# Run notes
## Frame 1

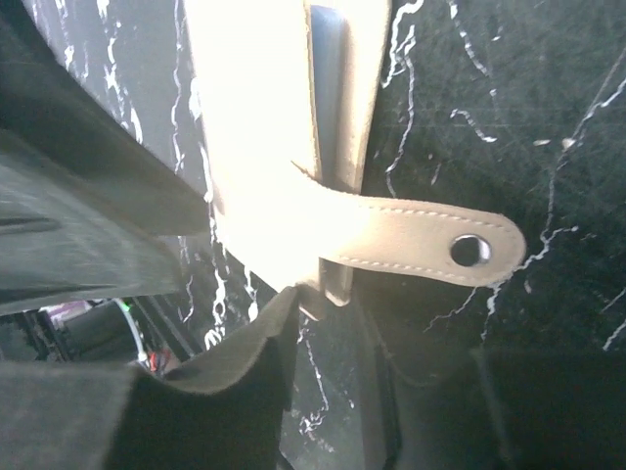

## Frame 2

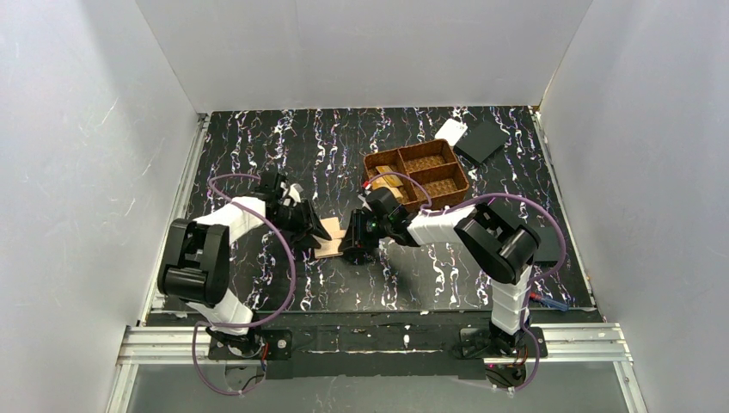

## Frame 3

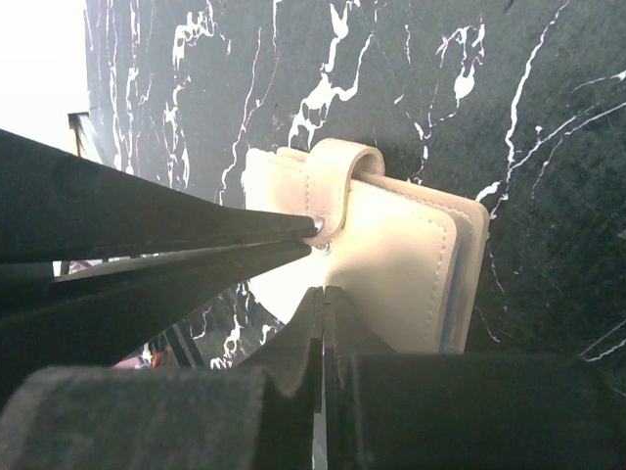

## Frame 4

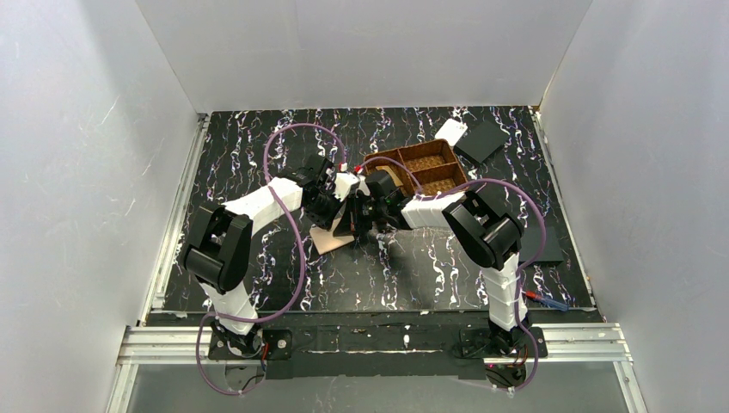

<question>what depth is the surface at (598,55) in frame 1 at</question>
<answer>77 mm</answer>
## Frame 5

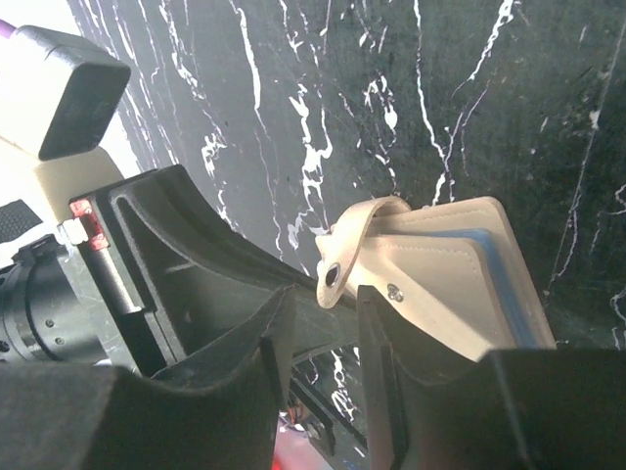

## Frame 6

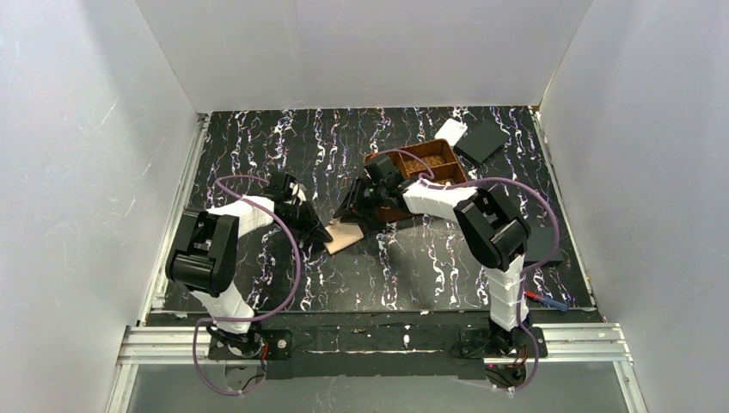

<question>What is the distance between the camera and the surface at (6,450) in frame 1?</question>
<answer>31 mm</answer>
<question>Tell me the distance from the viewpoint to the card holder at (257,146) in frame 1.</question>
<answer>136 mm</answer>
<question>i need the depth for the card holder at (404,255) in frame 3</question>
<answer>119 mm</answer>
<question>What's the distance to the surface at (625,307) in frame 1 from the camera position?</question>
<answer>87 mm</answer>
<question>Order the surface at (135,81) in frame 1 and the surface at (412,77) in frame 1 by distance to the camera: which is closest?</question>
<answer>The surface at (412,77) in frame 1</answer>
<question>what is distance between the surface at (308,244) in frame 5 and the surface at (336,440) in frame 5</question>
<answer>263 mm</answer>
